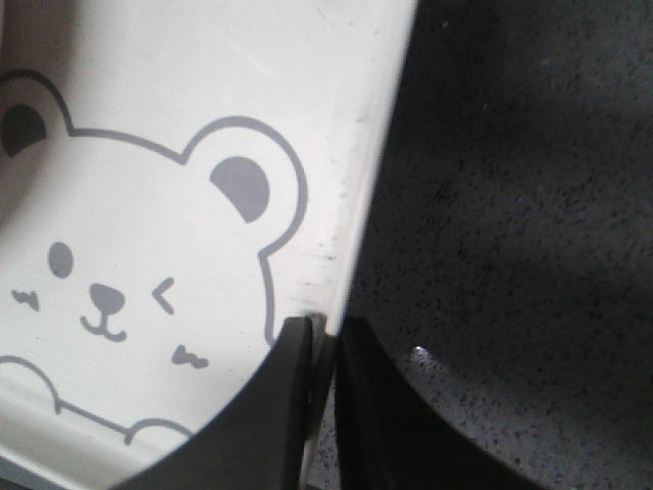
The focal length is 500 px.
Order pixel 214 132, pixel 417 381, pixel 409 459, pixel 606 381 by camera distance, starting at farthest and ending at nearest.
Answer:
pixel 417 381 → pixel 606 381 → pixel 214 132 → pixel 409 459

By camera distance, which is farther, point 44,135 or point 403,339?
point 403,339

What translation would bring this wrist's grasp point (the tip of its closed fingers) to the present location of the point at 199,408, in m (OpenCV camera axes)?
(-0.036, 0.021, 0.023)

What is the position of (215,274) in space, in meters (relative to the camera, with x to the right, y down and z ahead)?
(-0.030, 0.013, 0.139)

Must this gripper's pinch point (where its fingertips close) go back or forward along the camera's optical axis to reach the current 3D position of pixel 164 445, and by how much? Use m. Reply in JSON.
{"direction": "forward", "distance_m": 0.027}

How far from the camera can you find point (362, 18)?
120 millimetres

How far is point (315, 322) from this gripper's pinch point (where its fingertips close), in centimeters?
1.0

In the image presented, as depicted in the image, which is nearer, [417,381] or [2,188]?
[2,188]

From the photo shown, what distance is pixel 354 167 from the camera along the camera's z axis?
127mm

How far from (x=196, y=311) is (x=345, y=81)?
0.075m

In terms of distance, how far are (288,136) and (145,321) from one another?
70 millimetres

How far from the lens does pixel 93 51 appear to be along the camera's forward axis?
13.7 centimetres

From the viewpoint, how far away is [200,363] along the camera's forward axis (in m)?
0.142

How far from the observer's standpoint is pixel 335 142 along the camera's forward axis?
127mm

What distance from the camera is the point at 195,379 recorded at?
0.143m

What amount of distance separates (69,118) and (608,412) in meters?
0.209

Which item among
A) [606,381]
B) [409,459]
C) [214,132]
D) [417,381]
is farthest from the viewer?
[417,381]

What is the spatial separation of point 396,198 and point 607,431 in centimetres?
12.0

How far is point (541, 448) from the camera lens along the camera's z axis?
195 mm

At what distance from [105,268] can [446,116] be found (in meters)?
0.145

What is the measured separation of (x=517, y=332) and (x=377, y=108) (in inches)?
4.76

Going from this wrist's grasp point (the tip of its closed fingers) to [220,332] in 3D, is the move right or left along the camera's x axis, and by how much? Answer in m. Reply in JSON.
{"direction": "left", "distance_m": 0.029}

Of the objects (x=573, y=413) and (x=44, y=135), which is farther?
(x=573, y=413)

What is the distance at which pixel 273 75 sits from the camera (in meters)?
0.127

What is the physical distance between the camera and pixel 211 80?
13.2 cm

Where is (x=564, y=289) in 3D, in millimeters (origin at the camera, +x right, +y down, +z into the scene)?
(93, 24, 196)

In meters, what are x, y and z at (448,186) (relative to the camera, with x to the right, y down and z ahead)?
(0.052, -0.018, 0.212)
